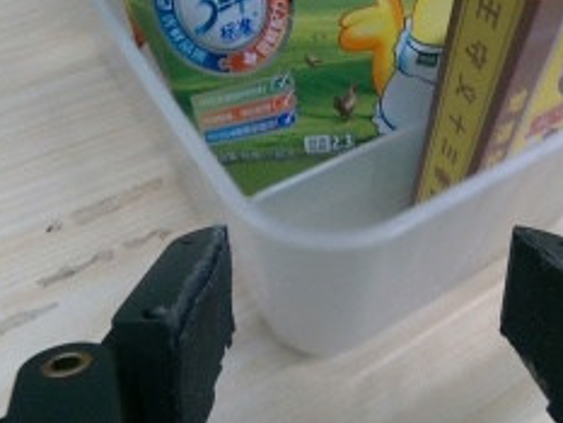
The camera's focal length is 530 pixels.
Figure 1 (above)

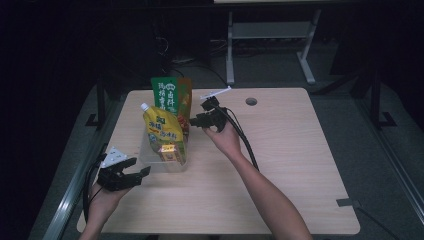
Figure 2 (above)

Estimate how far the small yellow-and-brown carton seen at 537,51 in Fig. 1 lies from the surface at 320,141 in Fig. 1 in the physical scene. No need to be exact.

Roughly 9 cm in a straight line.

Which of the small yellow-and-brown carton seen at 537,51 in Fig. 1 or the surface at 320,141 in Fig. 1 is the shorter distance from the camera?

The nearer one is the small yellow-and-brown carton seen at 537,51 in Fig. 1.

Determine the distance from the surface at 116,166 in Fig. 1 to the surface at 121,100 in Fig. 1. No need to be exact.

It's about 4 cm.

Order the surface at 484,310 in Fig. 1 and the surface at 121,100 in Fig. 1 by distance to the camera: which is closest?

The surface at 484,310 in Fig. 1 is nearer the lens.

